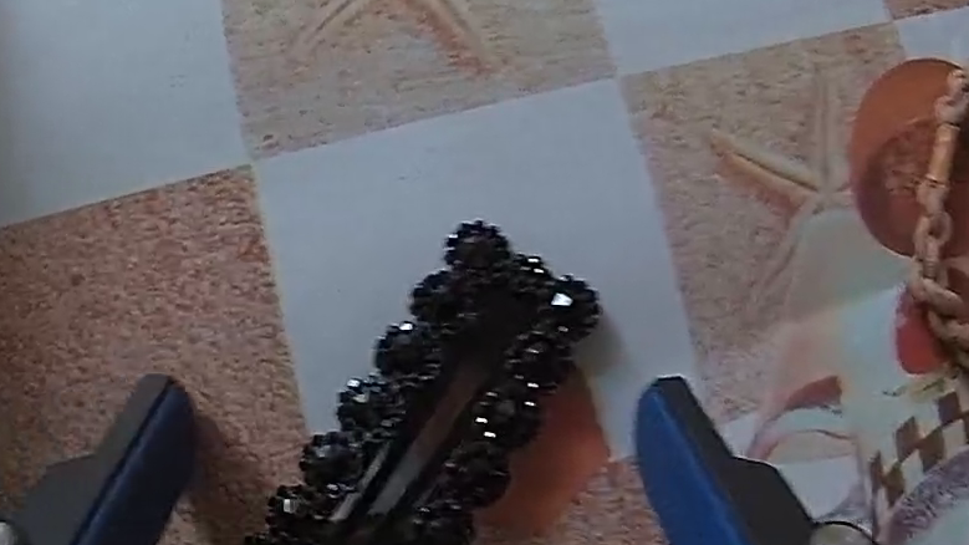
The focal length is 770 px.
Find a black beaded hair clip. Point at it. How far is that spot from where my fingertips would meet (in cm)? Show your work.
Where the fingertips would meet: at (411, 386), depth ~ 13.1 cm
Black beaded hair clip: at (387, 497), depth ~ 11.1 cm
Ahead = object depth - fingertip depth = 11.1 - 13.1 = -2.0 cm
Right of the fingertips ~ -0.4 cm
Down from the fingertips ~ 1.3 cm
Straight-line distance = sqrt(ahead**2 + right**2 + down**2) = sqrt((-2.0)**2 + (-0.4)**2 + 1.3**2) = 2.4 cm
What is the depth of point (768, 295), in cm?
12.5
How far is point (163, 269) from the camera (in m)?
0.126
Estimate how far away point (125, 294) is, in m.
0.126
